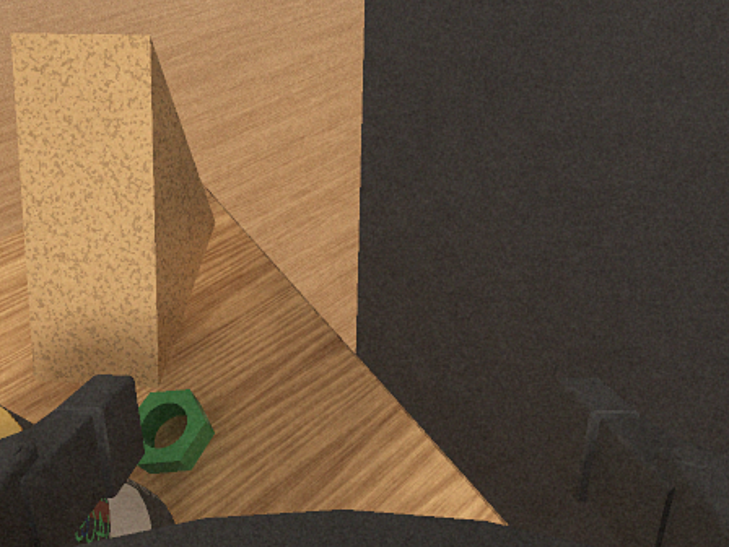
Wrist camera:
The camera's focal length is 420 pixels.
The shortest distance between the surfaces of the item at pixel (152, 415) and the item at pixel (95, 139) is 1 cm.
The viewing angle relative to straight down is 38 deg.
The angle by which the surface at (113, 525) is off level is 90 deg.
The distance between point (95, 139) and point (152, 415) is 13 cm.
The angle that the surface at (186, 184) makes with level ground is 90 deg.
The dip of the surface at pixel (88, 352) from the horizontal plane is 45 deg.
